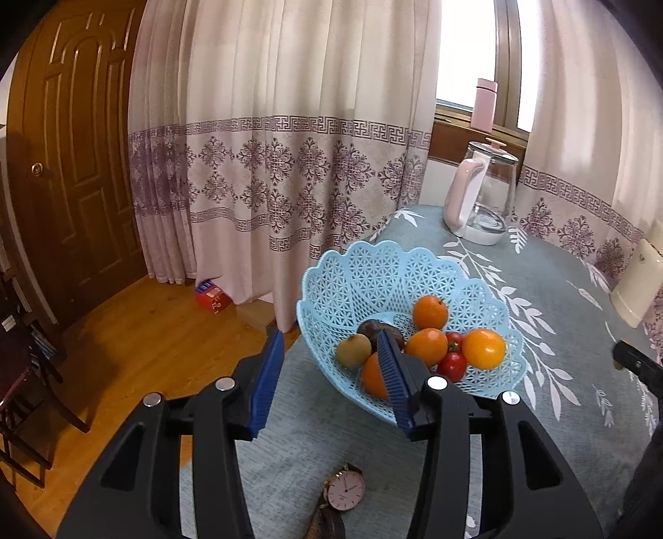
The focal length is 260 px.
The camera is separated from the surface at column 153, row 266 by 125.5 cm.
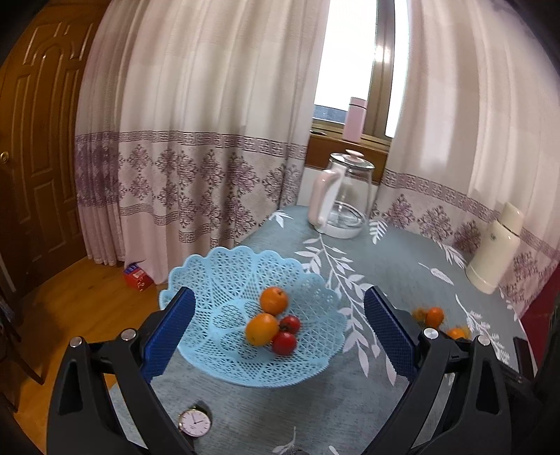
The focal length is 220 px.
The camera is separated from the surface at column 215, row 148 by 69.3 cm.
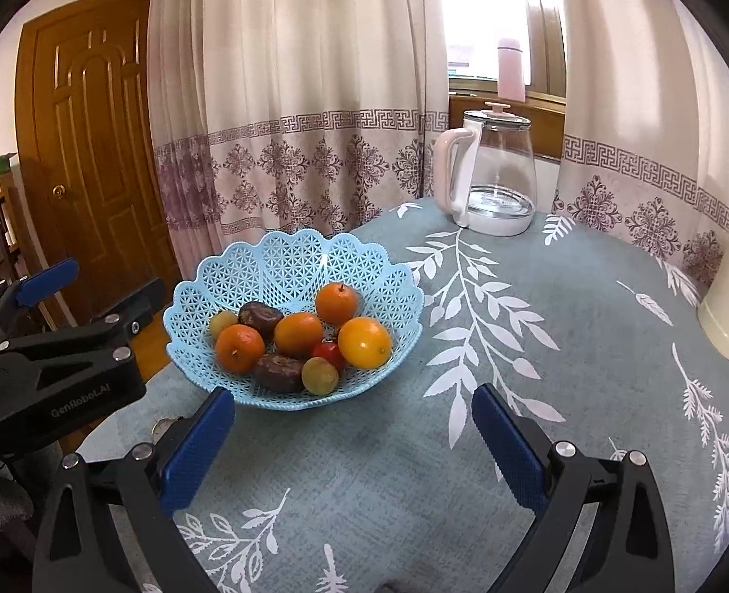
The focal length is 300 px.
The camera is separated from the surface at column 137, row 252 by 132.5 cm.
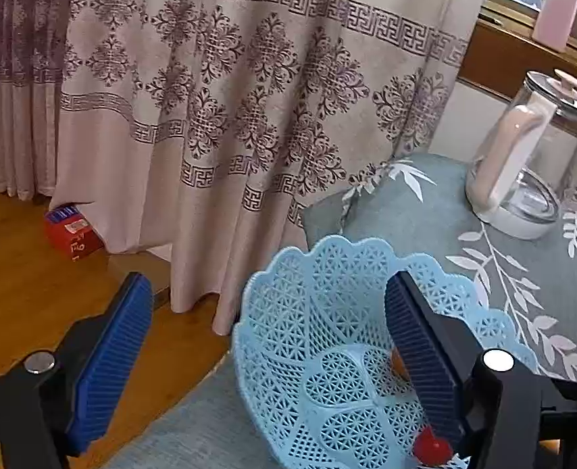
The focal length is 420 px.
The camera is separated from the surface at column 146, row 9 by 77.8 cm.
